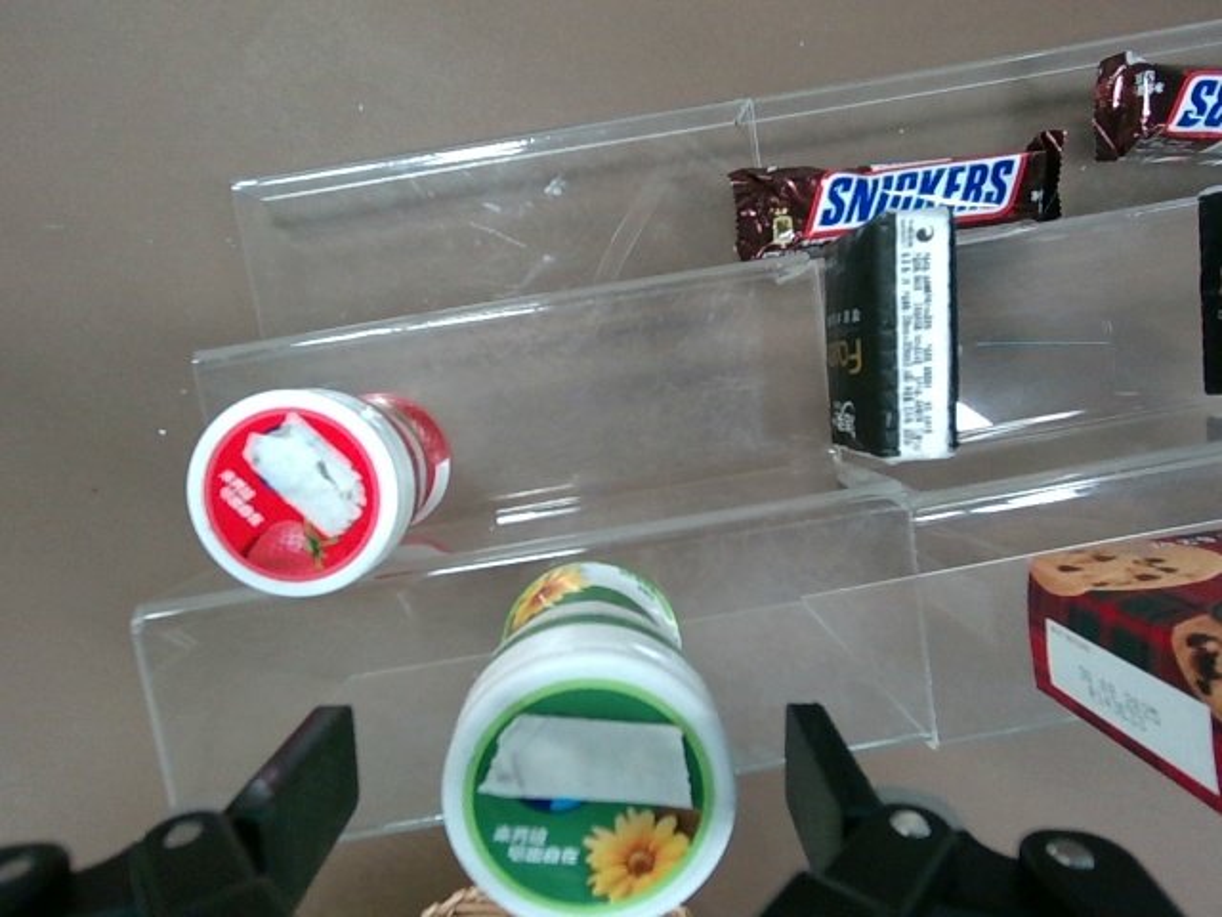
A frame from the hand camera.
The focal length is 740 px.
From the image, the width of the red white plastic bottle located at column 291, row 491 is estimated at 0.053 m.
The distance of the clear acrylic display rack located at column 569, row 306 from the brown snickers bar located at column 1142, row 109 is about 0.263 m.
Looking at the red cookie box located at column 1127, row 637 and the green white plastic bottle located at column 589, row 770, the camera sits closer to the green white plastic bottle.
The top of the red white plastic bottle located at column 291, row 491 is 0.173 m above the table.
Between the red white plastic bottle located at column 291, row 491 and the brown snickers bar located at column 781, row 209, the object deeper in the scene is the brown snickers bar.
